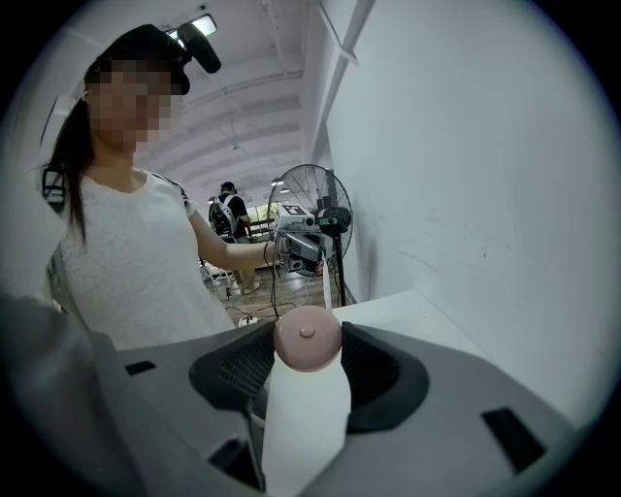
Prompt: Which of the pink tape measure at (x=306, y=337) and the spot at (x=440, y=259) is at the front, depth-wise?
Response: the pink tape measure at (x=306, y=337)

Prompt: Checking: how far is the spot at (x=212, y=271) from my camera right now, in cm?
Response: about 292.7 cm

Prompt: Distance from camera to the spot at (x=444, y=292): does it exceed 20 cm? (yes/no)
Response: yes

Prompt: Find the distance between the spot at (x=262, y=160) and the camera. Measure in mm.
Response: about 3570 mm

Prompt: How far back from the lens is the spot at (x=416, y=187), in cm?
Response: about 44.7 cm

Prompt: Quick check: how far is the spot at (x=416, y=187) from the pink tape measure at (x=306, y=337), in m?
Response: about 0.607 m

